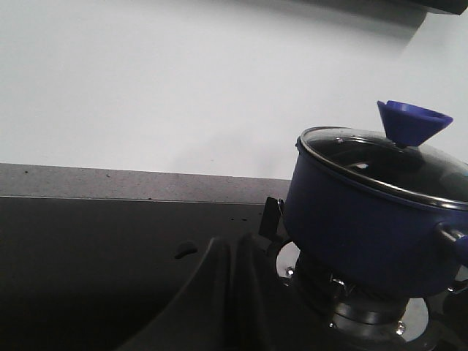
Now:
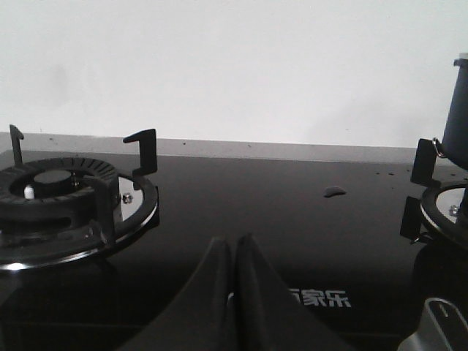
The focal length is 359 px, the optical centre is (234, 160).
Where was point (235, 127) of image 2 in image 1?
[92, 154]
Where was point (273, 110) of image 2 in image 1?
[136, 138]
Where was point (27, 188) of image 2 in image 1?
out of view
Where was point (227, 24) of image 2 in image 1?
[81, 42]
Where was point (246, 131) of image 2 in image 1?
[105, 158]
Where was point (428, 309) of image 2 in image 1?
out of view
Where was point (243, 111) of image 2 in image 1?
[102, 137]
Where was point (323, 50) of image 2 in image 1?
[190, 82]
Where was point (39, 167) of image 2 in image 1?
out of view
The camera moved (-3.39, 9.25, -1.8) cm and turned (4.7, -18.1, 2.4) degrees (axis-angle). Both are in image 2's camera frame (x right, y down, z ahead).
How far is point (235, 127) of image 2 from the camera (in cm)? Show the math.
Match in image 1: (92, 154)
Lens distortion: small
With the camera's turn undone = (92, 154) rotated by (-4.7, 18.1, -2.4) degrees = (212, 186)
Shift in y = 186 - 127 = 59 px
Pixels from centre = 186 - 160 = 26 px
Depth = (focal length * move down - pixels from centre * move ahead) / shift = (359 * 9.25 - 26 * (-1.8)) / 59 = (3320.75 - (-46.8)) / 59 = 3367.55 / 59 = 57.1 cm
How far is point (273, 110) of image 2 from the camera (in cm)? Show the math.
Match in image 1: (136, 138)
Lens distortion: small
With the camera's turn undone = (136, 138) rotated by (-4.7, 18.1, -2.4) degrees = (252, 170)
Shift in y = 170 - 110 = 60 px
Pixels from centre = 170 - 160 = 10 px
Depth = (focal length * move down - pixels from centre * move ahead) / shift = (359 * 9.25 - 10 * (-1.8)) / 60 = (3320.75 - (-18)) / 60 = 3338.75 / 60 = 55.6 cm
